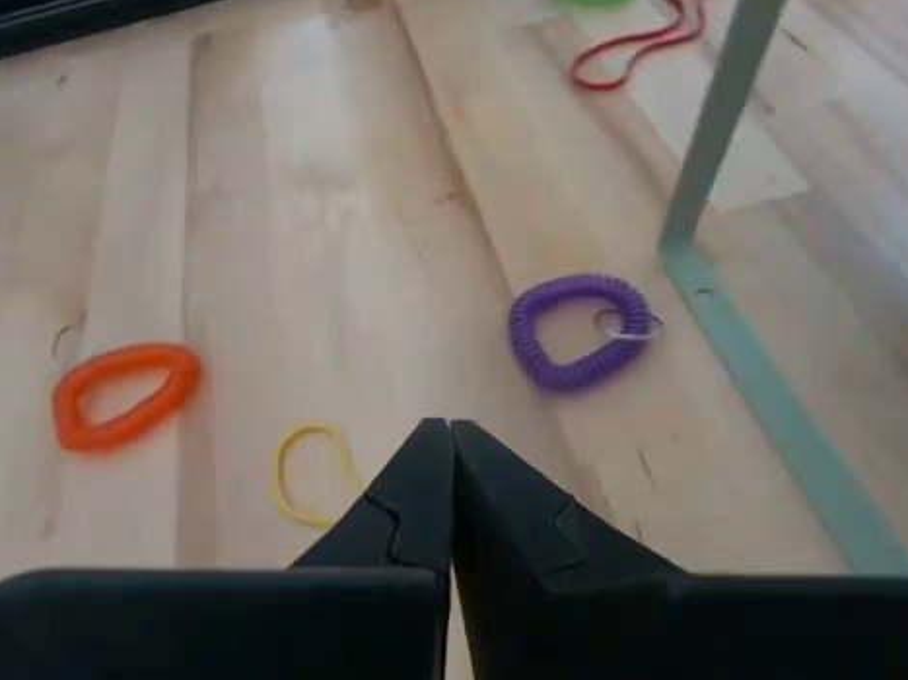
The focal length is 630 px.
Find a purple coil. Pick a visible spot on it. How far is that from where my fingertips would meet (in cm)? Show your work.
Where the fingertips would meet: pixel (457, 443), depth ~ 10.9 cm
Purple coil: pixel (560, 377), depth ~ 22.4 cm
Forward = object depth - fingertip depth = 22.4 - 10.9 = 11.5 cm
Right of the fingertips ~ 4.8 cm
Down from the fingertips ~ -0.3 cm
Distance = sqrt(forward**2 + right**2 + down**2) = sqrt(11.5**2 + 4.8**2 + (-0.3)**2) = 12.5 cm
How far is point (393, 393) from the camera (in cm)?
23.7
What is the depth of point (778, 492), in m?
0.194
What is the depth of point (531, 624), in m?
0.060
